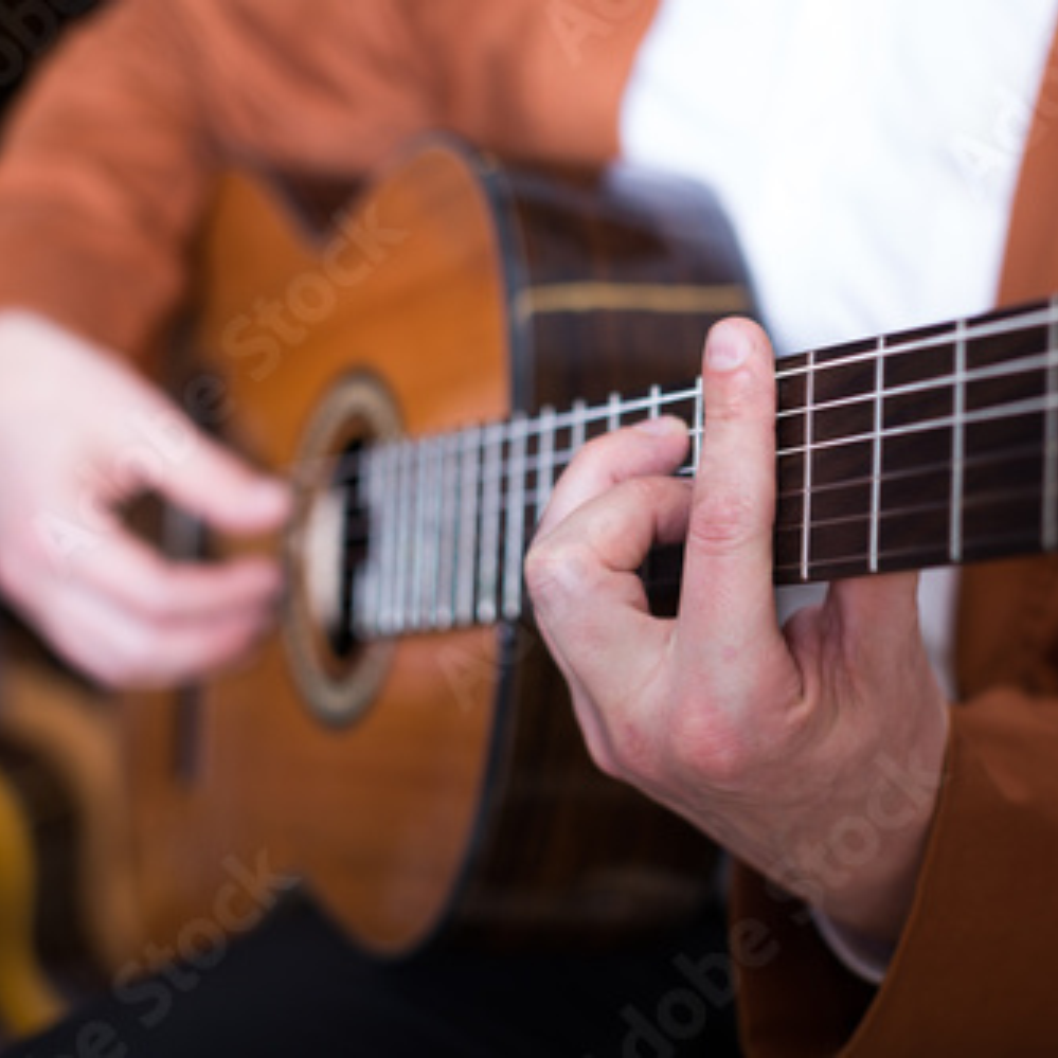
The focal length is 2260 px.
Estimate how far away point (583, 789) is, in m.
0.698
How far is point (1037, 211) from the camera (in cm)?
60.9
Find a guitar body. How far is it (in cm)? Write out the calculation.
Location: (417, 713)
Opposite edges: (366, 942), (468, 154)
Size in the image = √((468 - 366)² + (942 - 154)²) = 795 px
Physical size ≈ 26.3 cm
Depth = focal length × physical size / size in the image = 2260 × 26.3 / 795 = 74.8 cm
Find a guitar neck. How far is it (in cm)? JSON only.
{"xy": [865, 446], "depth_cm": 51.0}
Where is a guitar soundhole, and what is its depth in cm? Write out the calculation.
Location: (335, 551)
Opposite edges: (325, 722), (344, 376)
Size in the image = √((344 - 325)² + (722 - 376)²) = 347 px
Physical size ≈ 12.4 cm
Depth = focal length × physical size / size in the image = 2260 × 12.4 / 347 = 80.8 cm
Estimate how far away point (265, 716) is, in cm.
86.3
